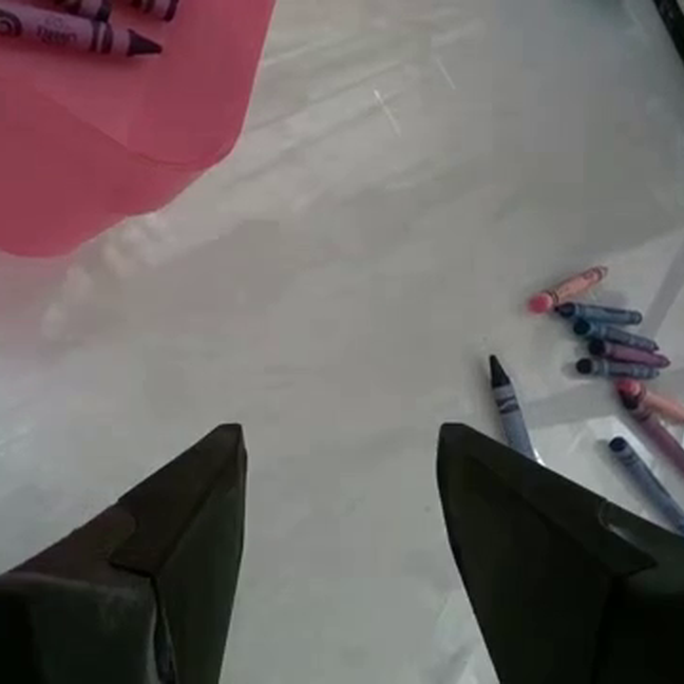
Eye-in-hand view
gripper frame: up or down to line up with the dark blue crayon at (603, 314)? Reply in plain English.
To aim directly at the dark blue crayon at (603, 314), the end effector must shift, in its own frame, down.

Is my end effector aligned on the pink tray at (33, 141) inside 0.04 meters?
no

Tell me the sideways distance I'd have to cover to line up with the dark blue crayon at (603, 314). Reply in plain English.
The horizontal offset in the image from the tool tip to the dark blue crayon at (603, 314) is 0.167 meters right.

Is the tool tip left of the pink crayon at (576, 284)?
yes

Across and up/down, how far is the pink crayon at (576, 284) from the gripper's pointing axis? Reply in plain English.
Aligning the claw with the pink crayon at (576, 284) in the end effector's frame takes 0.149 meters right and 0.028 meters down.

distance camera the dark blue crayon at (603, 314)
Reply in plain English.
The picture puts the dark blue crayon at (603, 314) at a depth of 0.341 meters.

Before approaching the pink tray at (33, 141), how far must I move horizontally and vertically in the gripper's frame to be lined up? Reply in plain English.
In the end effector's frame, pointing the fingers straight at the pink tray at (33, 141) calls for a shift of 0.055 meters left and 0.052 meters up.

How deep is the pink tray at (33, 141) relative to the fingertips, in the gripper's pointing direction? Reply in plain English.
Along where the gripper points, the separation between its tips and the pink tray at (33, 141) is 0.019 meters.

